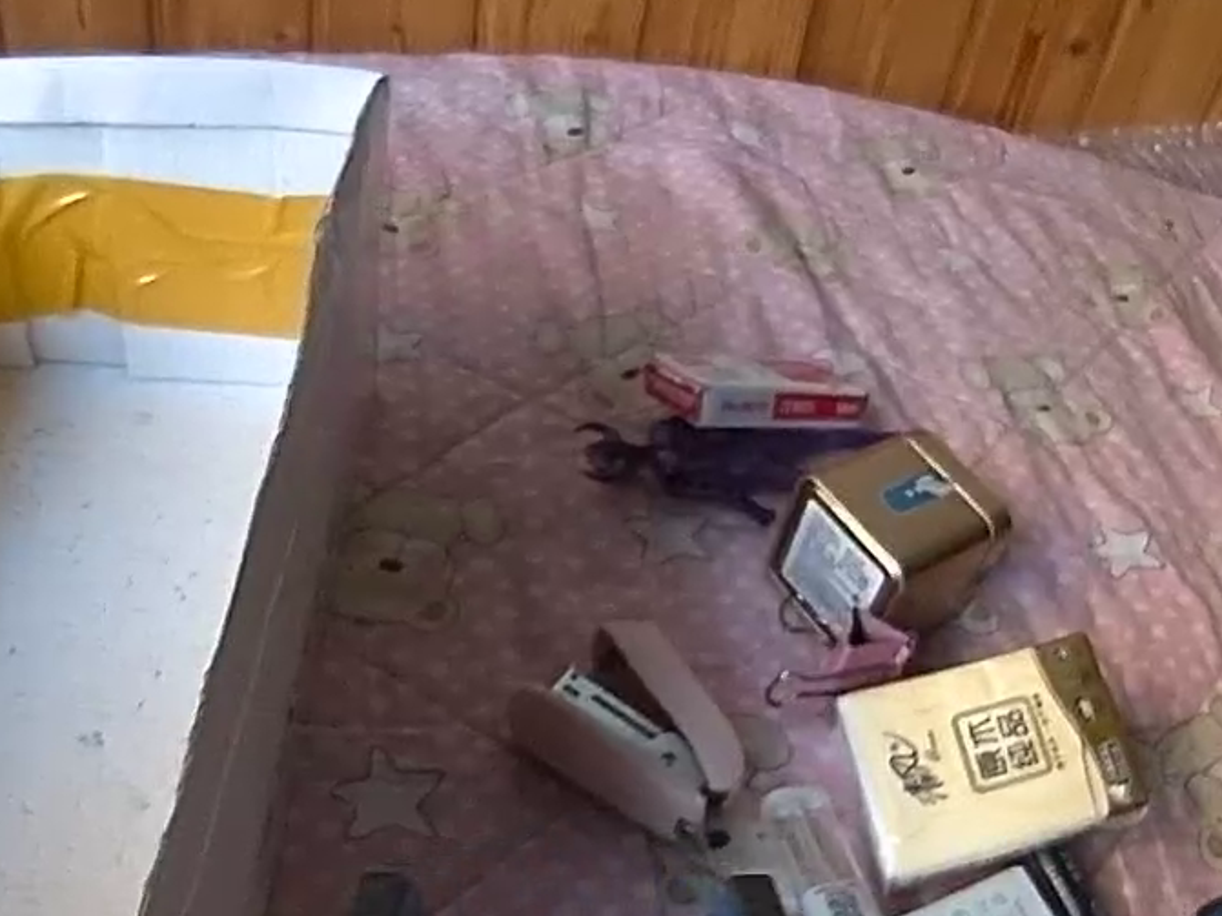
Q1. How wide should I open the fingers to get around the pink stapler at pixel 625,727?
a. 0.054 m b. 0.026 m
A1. a

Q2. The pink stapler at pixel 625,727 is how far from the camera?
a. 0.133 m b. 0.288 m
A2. b

